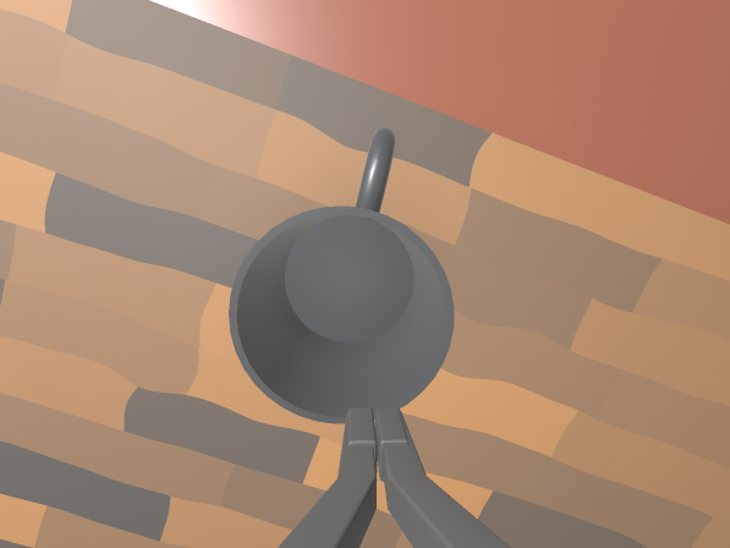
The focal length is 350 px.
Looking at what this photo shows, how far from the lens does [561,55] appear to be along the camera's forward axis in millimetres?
195

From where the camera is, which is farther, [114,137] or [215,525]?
[215,525]

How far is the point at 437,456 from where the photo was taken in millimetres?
235

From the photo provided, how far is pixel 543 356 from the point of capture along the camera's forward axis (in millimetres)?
223

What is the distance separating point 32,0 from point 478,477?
386mm

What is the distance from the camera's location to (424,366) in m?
0.140

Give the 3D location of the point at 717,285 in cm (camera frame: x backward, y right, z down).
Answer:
(-21.7, 21.7, 0.7)

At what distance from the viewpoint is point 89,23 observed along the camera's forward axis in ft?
0.622

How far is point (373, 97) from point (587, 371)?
214mm

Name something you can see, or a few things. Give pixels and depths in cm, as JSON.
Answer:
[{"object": "mug", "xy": [342, 306], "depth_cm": 21.3}]

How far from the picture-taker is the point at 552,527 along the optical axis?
244mm

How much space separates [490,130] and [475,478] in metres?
0.224

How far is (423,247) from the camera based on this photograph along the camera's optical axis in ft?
0.412

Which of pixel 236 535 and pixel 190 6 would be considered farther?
pixel 236 535

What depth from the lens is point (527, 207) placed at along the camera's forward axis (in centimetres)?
20.8

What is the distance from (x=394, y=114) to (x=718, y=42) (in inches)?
7.23

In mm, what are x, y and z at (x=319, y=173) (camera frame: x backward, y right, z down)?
(-204, -26, -59)

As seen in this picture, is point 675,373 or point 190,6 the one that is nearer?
point 190,6
